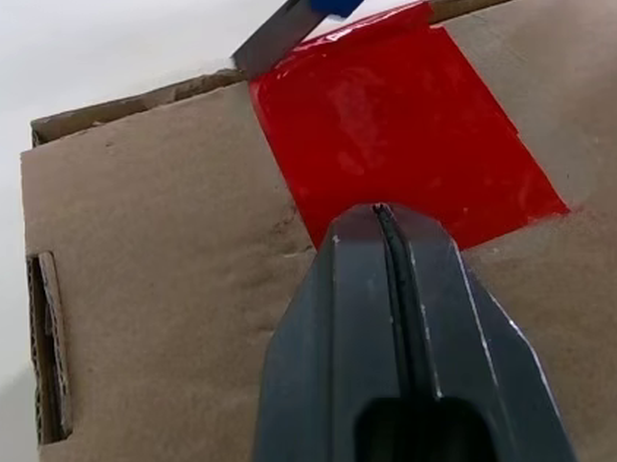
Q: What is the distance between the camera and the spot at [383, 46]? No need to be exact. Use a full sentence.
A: In camera coordinates, the spot at [383, 46] has a depth of 129 mm.
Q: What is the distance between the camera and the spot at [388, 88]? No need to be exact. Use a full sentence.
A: In camera coordinates, the spot at [388, 88] has a depth of 124 mm.
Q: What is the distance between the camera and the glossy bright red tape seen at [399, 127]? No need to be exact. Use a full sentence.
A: In camera coordinates, the glossy bright red tape seen at [399, 127] has a depth of 119 mm.
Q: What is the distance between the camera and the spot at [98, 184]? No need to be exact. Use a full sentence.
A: In camera coordinates, the spot at [98, 184] has a depth of 117 mm.
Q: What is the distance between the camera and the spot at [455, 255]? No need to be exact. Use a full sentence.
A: In camera coordinates, the spot at [455, 255] has a depth of 75 mm.
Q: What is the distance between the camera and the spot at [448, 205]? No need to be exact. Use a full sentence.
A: In camera coordinates, the spot at [448, 205] has a depth of 109 mm.
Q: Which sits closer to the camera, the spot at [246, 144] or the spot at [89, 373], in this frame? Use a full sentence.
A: The nearer to the camera, of the spot at [246, 144] and the spot at [89, 373], is the spot at [89, 373].
